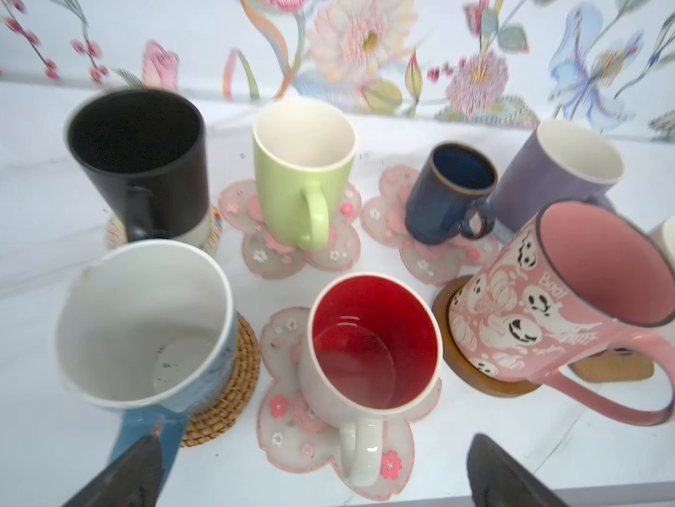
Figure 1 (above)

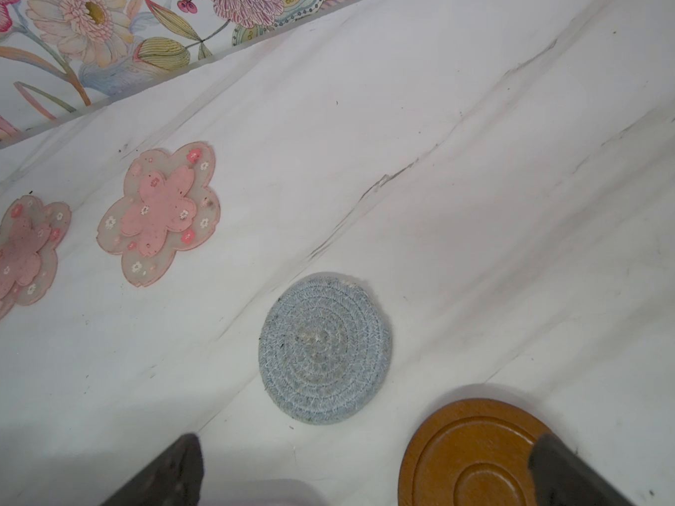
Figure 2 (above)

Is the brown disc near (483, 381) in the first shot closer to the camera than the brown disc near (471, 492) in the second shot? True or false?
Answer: false
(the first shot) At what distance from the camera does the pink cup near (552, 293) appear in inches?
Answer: about 7.3 inches
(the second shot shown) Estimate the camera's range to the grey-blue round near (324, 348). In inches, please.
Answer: about 10.3 inches
